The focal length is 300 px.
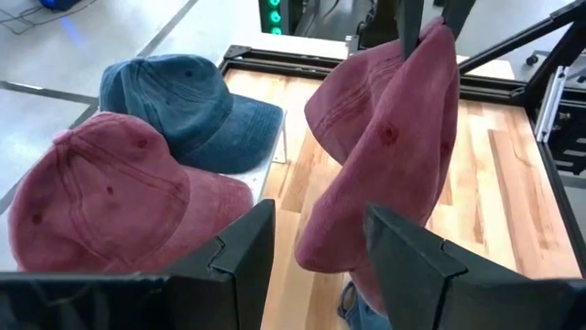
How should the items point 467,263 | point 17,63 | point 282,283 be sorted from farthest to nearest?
point 17,63, point 282,283, point 467,263

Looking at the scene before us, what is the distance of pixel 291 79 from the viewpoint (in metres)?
0.771

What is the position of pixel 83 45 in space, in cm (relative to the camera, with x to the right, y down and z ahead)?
(-181.2, -105.2, 251.9)

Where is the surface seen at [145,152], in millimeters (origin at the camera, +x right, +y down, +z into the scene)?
(-161, -17, 318)

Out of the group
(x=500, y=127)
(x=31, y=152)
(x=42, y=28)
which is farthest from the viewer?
(x=42, y=28)

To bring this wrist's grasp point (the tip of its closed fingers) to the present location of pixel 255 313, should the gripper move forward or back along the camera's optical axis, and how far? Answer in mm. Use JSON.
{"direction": "back", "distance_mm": 32}

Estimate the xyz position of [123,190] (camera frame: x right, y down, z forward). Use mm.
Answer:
(-169, 22, 291)

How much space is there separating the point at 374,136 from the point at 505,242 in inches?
19.46

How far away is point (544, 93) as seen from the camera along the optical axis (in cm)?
66.0

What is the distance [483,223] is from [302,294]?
1.122 ft

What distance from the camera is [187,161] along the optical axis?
0.409m

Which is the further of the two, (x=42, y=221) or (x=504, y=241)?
(x=504, y=241)

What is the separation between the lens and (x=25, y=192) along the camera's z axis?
0.813 feet

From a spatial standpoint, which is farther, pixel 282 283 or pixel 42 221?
pixel 282 283

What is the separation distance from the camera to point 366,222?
4.01 inches

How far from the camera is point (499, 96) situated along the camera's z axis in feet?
2.305

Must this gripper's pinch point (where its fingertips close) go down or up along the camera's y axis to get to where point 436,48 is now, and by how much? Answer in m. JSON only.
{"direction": "up", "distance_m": 0.079}

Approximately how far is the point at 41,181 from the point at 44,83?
264.0 cm

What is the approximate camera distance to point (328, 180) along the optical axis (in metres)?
0.576

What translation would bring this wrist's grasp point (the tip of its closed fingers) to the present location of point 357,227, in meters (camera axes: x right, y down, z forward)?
(0.022, 0.012, 0.043)

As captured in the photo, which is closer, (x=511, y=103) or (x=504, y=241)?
(x=504, y=241)

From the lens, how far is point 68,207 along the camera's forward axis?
266mm

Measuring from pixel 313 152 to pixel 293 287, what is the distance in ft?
0.898

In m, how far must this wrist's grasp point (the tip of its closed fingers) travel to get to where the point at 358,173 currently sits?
0.047

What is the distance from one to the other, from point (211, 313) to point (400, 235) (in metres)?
0.052

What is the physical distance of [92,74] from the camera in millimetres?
2270

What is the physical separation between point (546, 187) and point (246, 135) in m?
0.576
